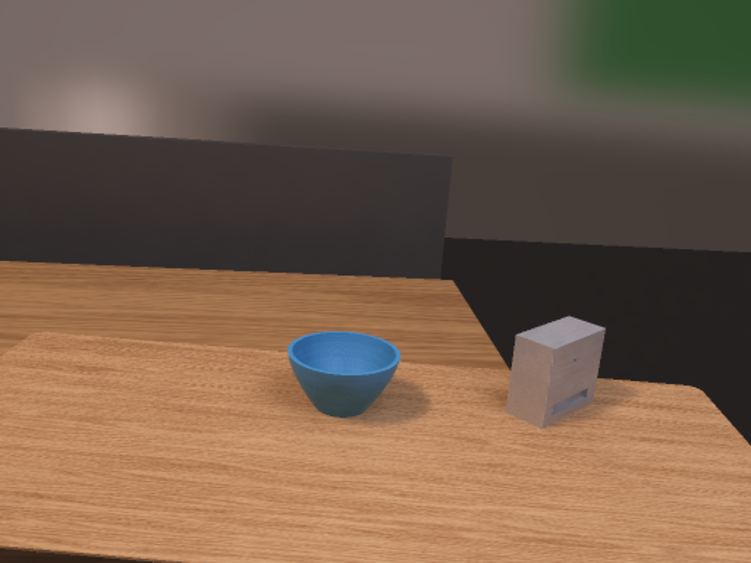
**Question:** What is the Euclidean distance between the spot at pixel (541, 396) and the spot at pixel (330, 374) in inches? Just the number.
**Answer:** 7

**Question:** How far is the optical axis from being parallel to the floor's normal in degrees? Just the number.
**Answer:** 73

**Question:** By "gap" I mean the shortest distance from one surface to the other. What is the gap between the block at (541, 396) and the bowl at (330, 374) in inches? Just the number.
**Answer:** 4

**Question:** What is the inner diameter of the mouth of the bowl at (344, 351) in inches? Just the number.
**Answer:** 3

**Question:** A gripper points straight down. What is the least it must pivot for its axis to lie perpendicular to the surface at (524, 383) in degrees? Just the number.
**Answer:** 90

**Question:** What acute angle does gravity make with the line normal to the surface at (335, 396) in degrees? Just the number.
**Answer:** 62

